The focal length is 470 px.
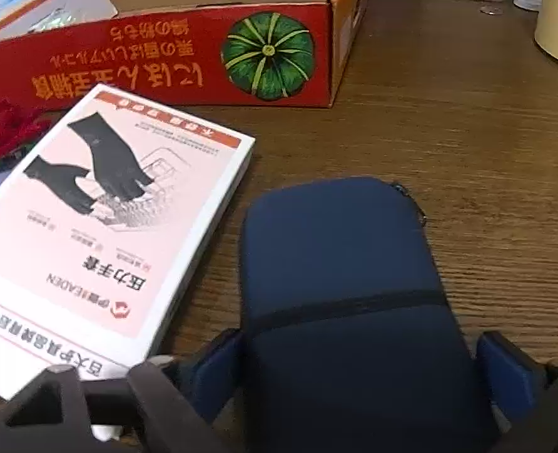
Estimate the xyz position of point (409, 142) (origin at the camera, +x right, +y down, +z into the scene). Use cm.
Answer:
(7.2, -4.7, 24.9)

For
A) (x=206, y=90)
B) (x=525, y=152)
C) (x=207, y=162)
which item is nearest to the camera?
(x=207, y=162)

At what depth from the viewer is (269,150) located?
0.837 ft

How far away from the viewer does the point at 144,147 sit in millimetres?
204

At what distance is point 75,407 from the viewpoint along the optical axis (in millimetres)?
76

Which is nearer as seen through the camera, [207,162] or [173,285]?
[173,285]

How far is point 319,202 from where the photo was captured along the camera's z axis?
0.551ft

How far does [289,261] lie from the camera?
0.149m

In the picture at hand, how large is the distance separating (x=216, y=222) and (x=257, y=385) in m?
0.094

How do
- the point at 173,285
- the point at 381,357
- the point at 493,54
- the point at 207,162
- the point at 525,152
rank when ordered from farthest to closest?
1. the point at 493,54
2. the point at 525,152
3. the point at 207,162
4. the point at 173,285
5. the point at 381,357

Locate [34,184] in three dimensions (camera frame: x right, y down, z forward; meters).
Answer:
(-0.105, -0.018, 0.178)

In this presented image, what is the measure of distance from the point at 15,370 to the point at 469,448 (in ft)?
0.458

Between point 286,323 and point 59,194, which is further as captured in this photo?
point 59,194

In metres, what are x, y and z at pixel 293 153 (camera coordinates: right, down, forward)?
(0.007, -0.040, 0.251)

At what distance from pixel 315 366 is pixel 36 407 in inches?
2.81

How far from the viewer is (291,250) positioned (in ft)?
0.500

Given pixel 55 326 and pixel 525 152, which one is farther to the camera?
pixel 525 152

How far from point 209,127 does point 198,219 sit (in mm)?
57

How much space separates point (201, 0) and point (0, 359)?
1.446ft

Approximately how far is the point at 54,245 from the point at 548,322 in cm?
19.3

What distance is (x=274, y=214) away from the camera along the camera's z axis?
0.168 m

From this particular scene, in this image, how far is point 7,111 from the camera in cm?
22.4

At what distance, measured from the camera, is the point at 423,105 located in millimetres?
278
